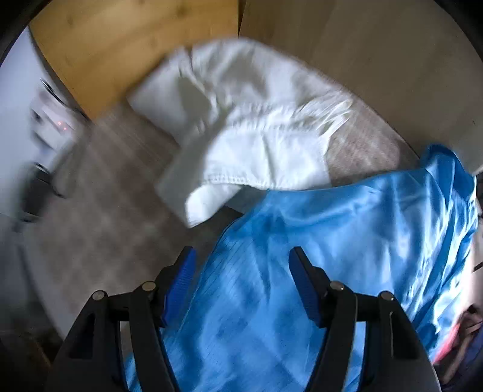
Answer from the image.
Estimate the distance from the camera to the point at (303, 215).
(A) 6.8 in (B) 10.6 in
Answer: (A)
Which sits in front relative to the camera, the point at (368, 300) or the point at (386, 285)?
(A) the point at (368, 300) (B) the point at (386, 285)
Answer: (A)
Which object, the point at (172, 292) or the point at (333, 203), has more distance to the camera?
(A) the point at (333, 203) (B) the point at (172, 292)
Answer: (A)
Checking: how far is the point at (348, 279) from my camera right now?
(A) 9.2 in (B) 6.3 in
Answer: (B)
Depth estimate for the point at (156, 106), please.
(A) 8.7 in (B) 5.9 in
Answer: (A)
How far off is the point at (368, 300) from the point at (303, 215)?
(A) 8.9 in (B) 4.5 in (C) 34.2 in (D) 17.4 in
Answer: (B)
